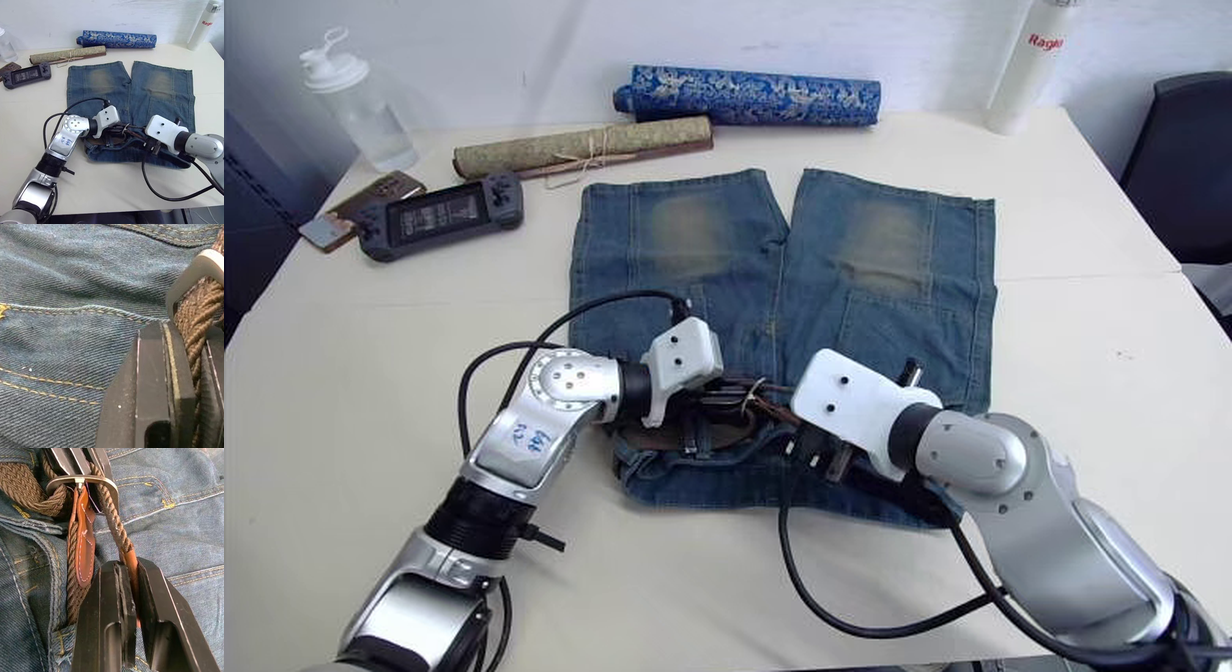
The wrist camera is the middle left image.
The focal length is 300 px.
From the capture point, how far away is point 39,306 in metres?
0.142

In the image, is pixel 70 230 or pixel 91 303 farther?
pixel 70 230

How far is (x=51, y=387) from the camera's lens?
0.116 metres

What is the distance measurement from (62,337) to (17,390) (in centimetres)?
2.7

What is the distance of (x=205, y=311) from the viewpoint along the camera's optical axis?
0.224 feet

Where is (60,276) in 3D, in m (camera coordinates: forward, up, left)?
(0.152, 0.030, 0.025)

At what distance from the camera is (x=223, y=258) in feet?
0.213

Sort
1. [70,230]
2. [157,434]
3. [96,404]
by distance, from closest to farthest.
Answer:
1. [157,434]
2. [96,404]
3. [70,230]

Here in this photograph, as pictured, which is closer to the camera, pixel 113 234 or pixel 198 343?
pixel 198 343

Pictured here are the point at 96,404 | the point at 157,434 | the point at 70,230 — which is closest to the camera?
the point at 157,434

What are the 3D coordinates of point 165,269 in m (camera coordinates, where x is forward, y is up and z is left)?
(0.136, 0.031, -0.025)

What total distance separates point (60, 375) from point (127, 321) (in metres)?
0.034

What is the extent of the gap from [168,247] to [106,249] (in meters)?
0.032

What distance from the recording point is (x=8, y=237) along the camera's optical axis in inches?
7.19

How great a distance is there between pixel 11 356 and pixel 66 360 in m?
0.025

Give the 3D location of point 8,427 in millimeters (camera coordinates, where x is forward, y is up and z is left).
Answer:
(112, -32, 36)

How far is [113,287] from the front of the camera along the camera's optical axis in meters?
0.138

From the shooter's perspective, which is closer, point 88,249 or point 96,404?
point 96,404

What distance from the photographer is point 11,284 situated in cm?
15.8

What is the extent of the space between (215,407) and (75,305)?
0.317 feet

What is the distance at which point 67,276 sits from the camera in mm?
152

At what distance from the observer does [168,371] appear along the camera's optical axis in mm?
64
